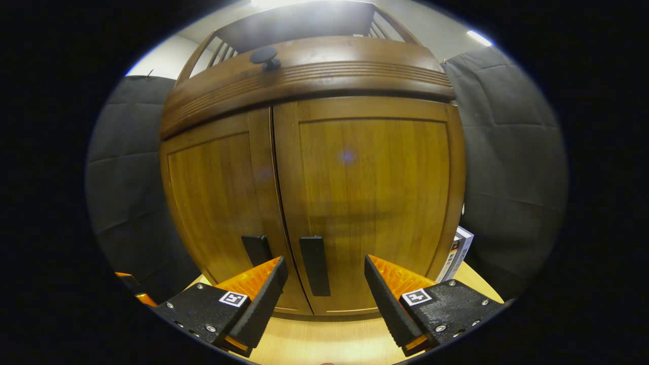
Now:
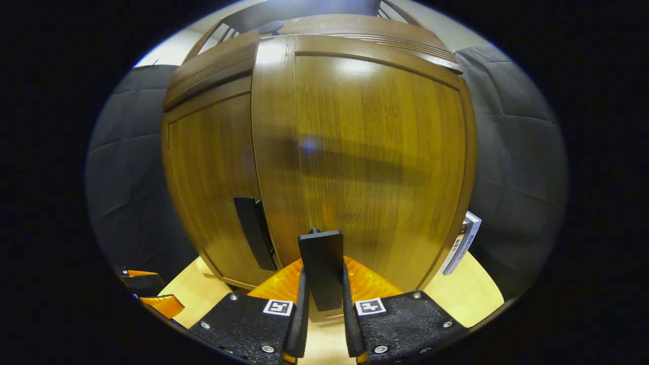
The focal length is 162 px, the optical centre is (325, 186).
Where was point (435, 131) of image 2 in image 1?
[385, 156]
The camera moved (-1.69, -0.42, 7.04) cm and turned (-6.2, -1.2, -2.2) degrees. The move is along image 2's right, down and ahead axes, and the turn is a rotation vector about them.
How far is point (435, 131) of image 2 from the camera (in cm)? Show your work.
Match in image 1: (385, 156)
Lens distortion: too large to triangulate
Depth ≈ 11.1 cm
